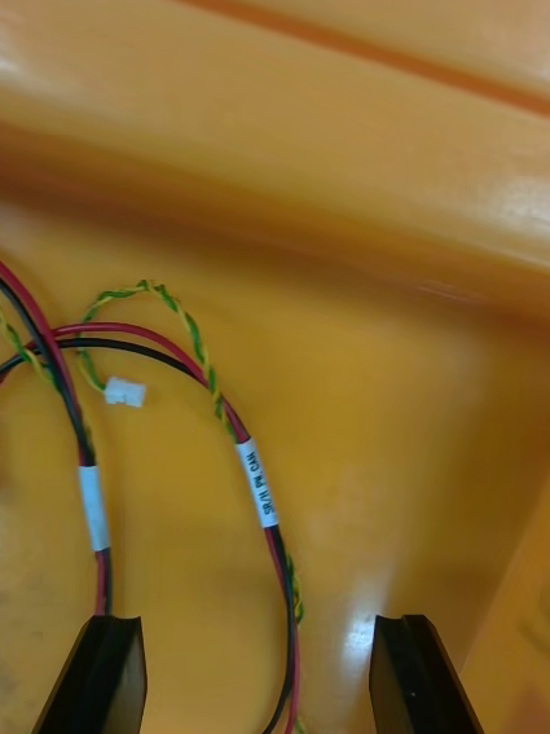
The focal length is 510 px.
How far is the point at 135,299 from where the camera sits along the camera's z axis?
0.12 m

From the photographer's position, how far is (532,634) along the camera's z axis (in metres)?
0.13

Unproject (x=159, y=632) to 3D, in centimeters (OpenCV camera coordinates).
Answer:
(-3.2, 7.5, 14.0)

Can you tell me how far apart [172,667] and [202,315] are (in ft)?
0.34

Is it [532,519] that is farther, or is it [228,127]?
[532,519]

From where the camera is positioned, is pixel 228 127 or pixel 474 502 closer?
pixel 228 127

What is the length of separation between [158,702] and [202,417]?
0.09m

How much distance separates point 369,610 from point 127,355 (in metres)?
0.10

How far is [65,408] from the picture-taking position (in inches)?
4.81

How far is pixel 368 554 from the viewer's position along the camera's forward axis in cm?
13.9

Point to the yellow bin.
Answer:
[386,215]

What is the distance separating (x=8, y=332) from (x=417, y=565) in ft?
0.40

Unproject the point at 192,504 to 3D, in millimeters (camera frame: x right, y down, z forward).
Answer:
(-22, 36, 131)

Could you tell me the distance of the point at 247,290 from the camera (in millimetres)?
119

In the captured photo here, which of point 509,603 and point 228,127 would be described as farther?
point 509,603

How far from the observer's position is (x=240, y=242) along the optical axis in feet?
0.38

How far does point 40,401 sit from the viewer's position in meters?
0.12

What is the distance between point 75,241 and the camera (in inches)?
4.48
